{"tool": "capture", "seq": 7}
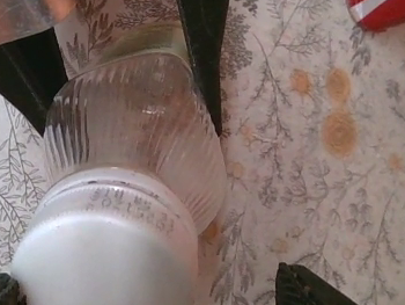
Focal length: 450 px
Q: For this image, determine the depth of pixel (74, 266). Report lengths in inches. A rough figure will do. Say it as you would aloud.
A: Four inches
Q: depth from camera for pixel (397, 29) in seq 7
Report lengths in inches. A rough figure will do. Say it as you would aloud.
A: Seventeen inches
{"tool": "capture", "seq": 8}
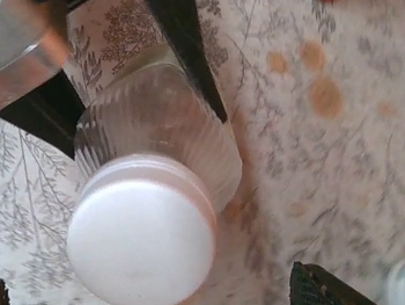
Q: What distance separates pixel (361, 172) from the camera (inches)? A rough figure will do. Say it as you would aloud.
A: Seventeen inches
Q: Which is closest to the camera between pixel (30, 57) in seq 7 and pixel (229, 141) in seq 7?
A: Pixel (30, 57) in seq 7
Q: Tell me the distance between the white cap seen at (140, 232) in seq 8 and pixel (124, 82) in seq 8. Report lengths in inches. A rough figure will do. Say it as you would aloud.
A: Three inches
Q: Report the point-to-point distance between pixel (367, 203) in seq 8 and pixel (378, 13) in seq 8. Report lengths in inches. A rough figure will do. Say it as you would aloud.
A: Eight inches
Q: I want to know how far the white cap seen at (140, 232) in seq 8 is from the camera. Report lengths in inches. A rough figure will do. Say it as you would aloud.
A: Five inches
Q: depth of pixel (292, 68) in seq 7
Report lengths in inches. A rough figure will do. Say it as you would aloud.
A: Fourteen inches
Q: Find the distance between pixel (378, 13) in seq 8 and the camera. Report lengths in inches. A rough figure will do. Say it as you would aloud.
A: Nineteen inches
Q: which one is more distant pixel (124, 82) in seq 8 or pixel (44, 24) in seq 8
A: Pixel (124, 82) in seq 8
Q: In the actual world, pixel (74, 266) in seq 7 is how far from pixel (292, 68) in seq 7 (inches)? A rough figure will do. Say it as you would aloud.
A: Twelve inches
